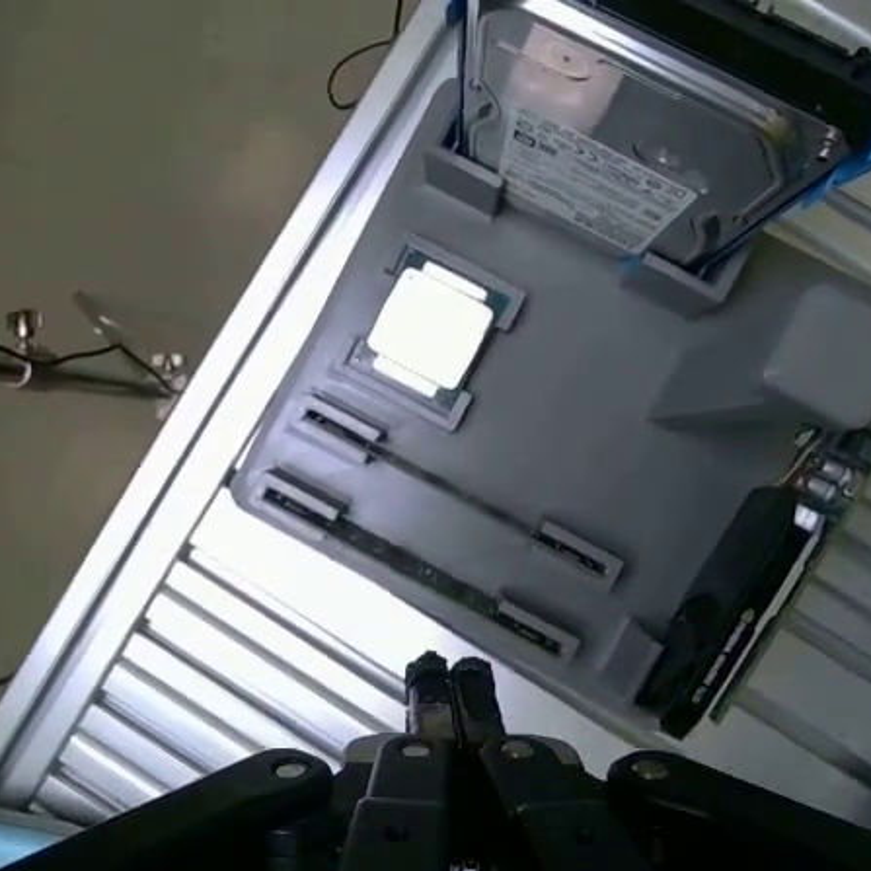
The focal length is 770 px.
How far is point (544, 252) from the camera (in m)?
0.32
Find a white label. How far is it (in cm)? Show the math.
Location: (560, 170)
Edges: (506, 143), (667, 225)
Apparent size = sqrt((667 - 506)**2 + (225 - 143)**2) = 181 px
Physical size ~ 6.1 cm
Distance from the camera = focal length * physical size / apparent size = 770 * 6.1 / 181 = 26.0 cm
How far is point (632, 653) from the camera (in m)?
0.31
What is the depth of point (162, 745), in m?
0.35
